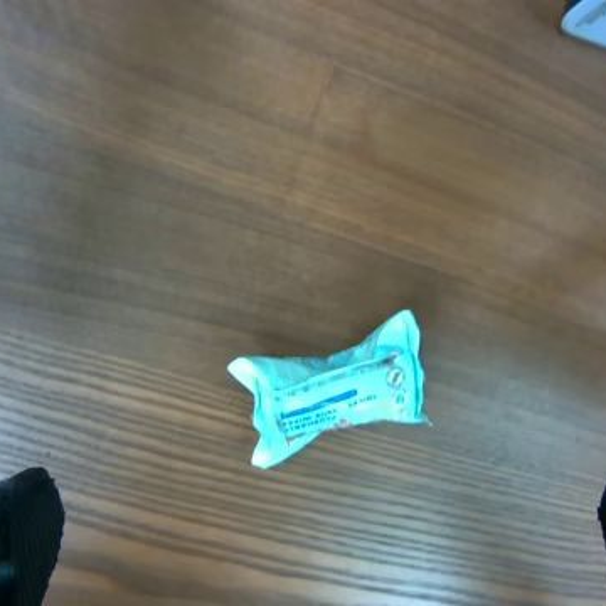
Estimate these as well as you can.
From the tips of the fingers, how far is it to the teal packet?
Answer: 9.5 in
